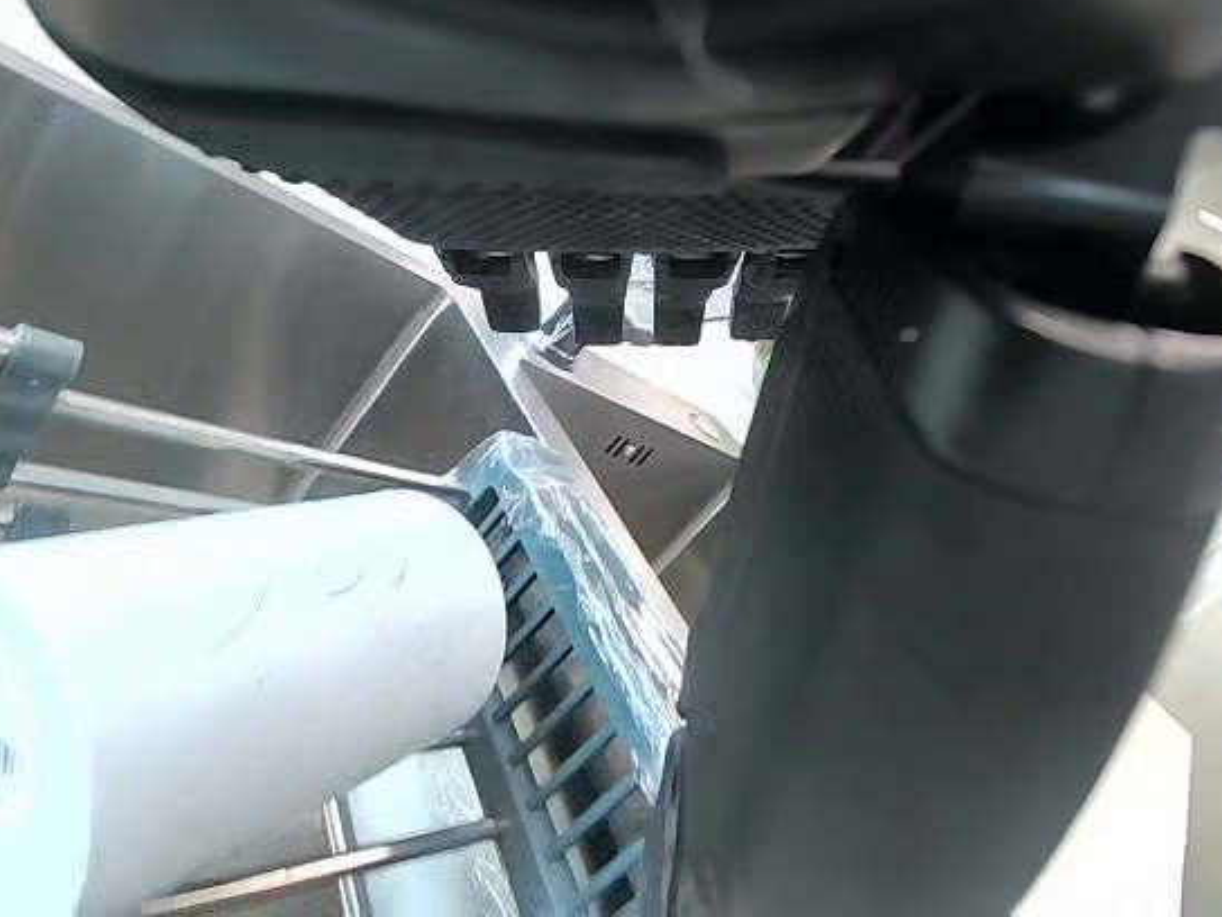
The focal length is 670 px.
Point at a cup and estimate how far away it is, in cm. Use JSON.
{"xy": [180, 679], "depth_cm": 12.2}
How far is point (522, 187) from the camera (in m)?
0.063
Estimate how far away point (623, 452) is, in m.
0.545
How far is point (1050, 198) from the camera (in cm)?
5.0
